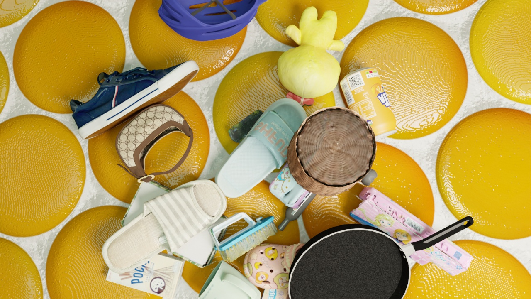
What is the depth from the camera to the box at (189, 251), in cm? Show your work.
Edges: (128, 206), (216, 252)
True size parallel to the image plane ~ 20.8 cm
Size in pixels = sqrt((216 - 128)**2 + (252 - 206)**2) = 99 px
Focal length ~ 380 px
Distance from the camera = focal length * true size / size in pixels = 380 * 20.8 / 99 = 79.8 cm
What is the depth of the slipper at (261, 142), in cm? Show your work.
Edges: (300, 104), (227, 197)
True size parallel to the image plane ~ 24.2 cm
Size in pixels = sqrt((300 - 227)**2 + (197 - 104)**2) = 118 px
Distance from the camera = focal length * true size / size in pixels = 380 * 24.2 / 118 = 77.9 cm
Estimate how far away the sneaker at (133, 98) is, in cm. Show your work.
Edges: (75, 121), (193, 60)
True size parallel to the image plane ~ 28.4 cm
Size in pixels = sqrt((193 - 75)**2 + (121 - 60)**2) = 133 px
Distance from the camera = focal length * true size / size in pixels = 380 * 28.4 / 133 = 81.1 cm
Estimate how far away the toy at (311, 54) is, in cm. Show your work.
Edges: (327, 10), (307, 105)
True size parallel to the image plane ~ 20.3 cm
Size in pixels = sqrt((327 - 307)**2 + (105 - 10)**2) = 97 px
Distance from the camera = focal length * true size / size in pixels = 380 * 20.3 / 97 = 79.5 cm
